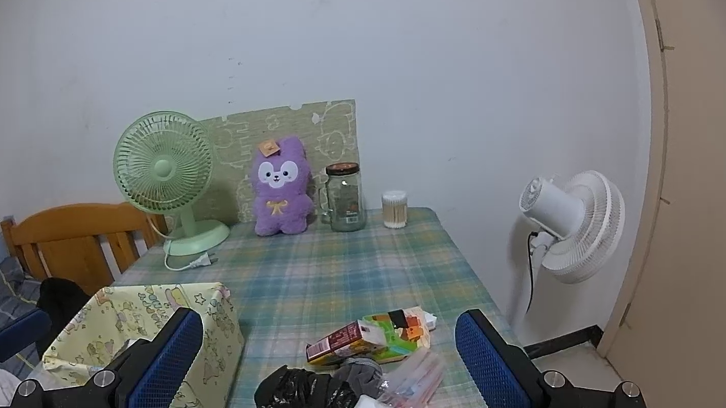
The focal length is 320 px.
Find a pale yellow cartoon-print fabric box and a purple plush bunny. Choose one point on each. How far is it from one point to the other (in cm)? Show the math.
Pale yellow cartoon-print fabric box: pixel (119, 314), depth ≈ 35.9 cm
Purple plush bunny: pixel (280, 176), depth ≈ 68.8 cm
Difference in the image plane ≈ 29.9 cm
Depth difference = 68.8 - 35.9 = 32.9 cm
Total distance = √(difference in the image plane² + depth difference²) = √(29.9² + 32.9²) = 44.5 cm
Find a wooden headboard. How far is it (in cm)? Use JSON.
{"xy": [62, 236], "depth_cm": 82.5}
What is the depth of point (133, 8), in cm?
59.3
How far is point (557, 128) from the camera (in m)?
0.683
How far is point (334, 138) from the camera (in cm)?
73.5
